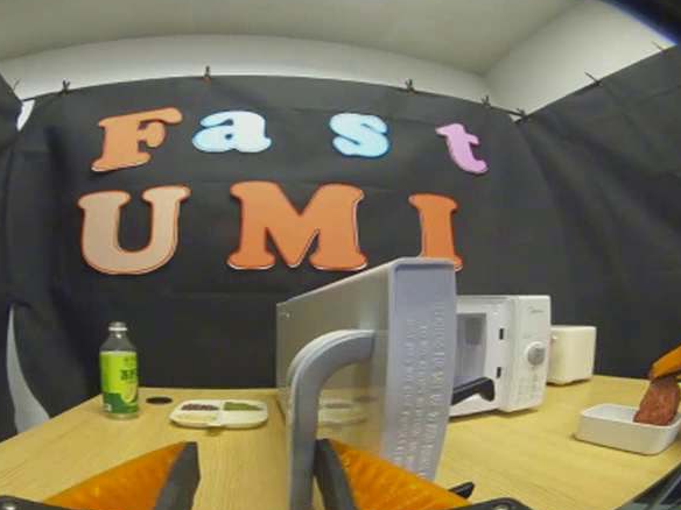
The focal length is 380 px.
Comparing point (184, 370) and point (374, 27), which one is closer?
point (184, 370)

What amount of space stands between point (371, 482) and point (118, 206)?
3.494 ft

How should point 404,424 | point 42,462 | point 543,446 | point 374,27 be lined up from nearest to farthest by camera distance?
point 404,424, point 42,462, point 543,446, point 374,27

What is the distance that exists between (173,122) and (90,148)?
283 millimetres

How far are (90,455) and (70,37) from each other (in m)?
2.120

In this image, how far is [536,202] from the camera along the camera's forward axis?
47.98 inches

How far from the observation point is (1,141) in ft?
2.555

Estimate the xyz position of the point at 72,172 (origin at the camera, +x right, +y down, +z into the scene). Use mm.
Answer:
(-797, -323, 911)

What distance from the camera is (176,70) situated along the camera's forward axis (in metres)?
1.343

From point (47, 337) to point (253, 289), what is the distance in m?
0.644

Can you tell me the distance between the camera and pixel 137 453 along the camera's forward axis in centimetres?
35.2

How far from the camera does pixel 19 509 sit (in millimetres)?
42

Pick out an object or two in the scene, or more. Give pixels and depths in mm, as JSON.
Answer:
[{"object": "curved grey handle", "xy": [302, 436], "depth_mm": 130}]

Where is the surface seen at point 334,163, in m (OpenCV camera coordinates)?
(-0.009, -0.305, 1.071)

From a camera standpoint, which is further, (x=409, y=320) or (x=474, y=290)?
(x=474, y=290)

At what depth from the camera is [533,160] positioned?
1282mm

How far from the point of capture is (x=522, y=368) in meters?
0.516

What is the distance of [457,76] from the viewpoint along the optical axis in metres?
1.929
